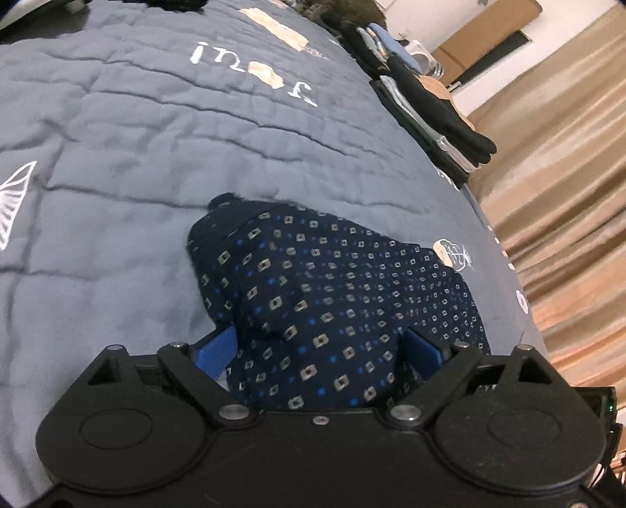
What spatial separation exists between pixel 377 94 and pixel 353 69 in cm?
12.8

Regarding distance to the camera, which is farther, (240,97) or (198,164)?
(240,97)

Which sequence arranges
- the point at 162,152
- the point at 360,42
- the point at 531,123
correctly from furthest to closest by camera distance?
the point at 531,123 > the point at 360,42 > the point at 162,152

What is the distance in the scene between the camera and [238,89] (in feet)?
0.892

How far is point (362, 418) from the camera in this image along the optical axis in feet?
0.207

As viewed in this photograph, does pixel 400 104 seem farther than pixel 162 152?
Yes

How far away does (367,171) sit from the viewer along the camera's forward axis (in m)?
0.376

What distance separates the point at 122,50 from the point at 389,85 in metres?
0.736

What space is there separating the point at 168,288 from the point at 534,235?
5.056ft

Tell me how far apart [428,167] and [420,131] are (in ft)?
0.438

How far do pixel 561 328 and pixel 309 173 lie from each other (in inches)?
57.70

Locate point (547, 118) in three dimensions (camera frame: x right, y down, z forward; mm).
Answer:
(1227, -754, 1086)

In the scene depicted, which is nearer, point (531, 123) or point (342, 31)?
point (342, 31)

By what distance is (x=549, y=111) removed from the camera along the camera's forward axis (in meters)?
1.070

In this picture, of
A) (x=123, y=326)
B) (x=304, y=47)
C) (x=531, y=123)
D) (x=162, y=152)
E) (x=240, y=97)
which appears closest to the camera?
(x=123, y=326)

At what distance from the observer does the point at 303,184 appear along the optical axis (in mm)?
263

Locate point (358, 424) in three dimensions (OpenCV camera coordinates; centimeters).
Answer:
(0.9, 4.0, 6.1)

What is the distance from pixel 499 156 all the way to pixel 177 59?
163.1 centimetres

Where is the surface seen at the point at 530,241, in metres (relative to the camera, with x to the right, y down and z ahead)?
(1.054, -0.081, 1.190)

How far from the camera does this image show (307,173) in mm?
277

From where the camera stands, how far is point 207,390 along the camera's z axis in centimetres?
6.7

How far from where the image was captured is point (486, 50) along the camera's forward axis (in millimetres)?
1320

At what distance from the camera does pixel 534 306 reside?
1159mm
